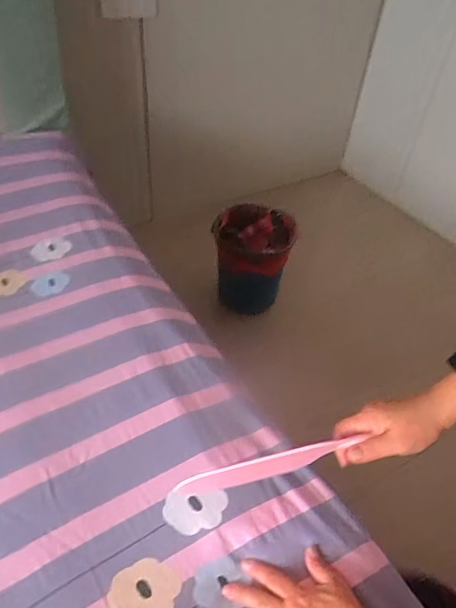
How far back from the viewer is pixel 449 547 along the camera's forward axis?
2.847ft

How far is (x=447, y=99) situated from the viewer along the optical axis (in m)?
1.85

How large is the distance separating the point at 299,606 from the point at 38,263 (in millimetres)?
716

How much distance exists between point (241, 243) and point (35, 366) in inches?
31.51

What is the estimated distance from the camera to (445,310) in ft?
6.13

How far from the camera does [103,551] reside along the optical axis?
0.55m

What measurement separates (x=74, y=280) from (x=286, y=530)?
562 mm

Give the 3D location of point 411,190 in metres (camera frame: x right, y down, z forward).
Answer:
(0.776, -0.480, 1.948)

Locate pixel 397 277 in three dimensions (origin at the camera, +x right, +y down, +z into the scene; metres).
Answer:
(0.713, -0.112, 1.944)

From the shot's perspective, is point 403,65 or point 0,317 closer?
point 0,317

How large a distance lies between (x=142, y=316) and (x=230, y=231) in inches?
26.99

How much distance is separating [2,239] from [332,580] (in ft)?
2.73

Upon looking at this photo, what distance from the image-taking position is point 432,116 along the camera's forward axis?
73.84 inches

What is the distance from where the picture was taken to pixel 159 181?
1.98 meters

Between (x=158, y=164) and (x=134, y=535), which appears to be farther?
(x=158, y=164)

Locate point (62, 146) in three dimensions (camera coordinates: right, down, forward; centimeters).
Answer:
(-42.2, -40.3, 118.1)

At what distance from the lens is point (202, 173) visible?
2.02m

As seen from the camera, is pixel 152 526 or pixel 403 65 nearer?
pixel 152 526

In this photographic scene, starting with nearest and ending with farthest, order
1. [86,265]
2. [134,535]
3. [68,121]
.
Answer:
[134,535], [86,265], [68,121]

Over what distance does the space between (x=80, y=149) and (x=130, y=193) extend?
330 millimetres

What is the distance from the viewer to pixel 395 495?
2.899 ft

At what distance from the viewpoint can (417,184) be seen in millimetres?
1946

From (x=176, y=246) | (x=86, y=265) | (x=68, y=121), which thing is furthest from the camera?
(x=176, y=246)
